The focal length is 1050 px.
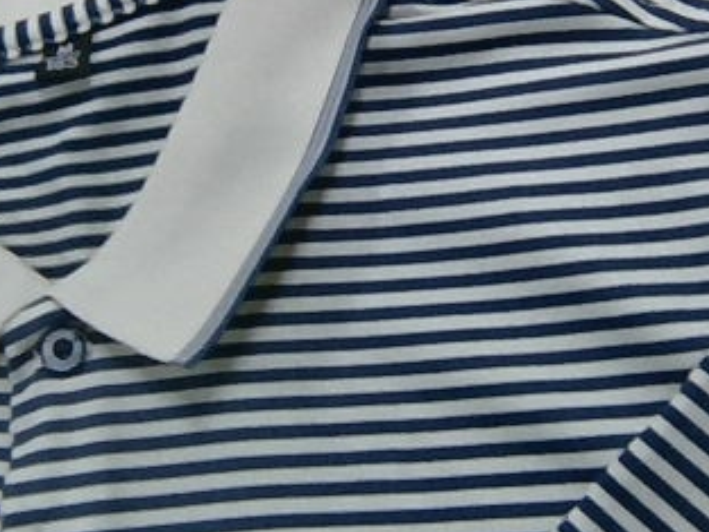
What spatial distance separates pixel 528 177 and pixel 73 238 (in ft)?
0.38

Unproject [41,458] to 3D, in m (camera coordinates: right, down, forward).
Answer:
(-0.072, 0.044, 0.246)

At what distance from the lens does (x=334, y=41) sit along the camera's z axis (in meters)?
0.25

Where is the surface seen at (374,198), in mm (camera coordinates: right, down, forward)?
(5, -16, 245)

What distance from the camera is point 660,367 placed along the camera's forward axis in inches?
8.67

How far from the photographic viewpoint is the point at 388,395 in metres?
0.23

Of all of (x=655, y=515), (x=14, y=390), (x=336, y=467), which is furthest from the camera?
(x=14, y=390)

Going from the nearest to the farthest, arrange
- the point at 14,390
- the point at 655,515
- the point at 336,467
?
the point at 655,515
the point at 336,467
the point at 14,390

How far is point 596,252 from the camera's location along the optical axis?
229 mm

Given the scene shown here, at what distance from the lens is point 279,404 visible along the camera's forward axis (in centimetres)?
24.0

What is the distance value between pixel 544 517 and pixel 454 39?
0.354 ft

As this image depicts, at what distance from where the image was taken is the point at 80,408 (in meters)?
0.25

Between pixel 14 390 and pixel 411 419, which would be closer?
pixel 411 419

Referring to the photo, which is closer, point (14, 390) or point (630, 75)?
point (630, 75)

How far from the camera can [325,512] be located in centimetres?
23.2

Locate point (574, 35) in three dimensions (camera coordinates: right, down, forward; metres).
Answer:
(0.051, -0.053, 0.237)

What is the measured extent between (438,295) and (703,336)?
57 millimetres

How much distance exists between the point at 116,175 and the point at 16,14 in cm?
5.5

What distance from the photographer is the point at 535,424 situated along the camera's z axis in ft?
0.74

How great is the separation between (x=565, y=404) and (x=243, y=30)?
11.7 cm

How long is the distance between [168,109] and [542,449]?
0.12 meters

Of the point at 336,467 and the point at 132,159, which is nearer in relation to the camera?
the point at 336,467

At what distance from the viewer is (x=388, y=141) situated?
0.809ft
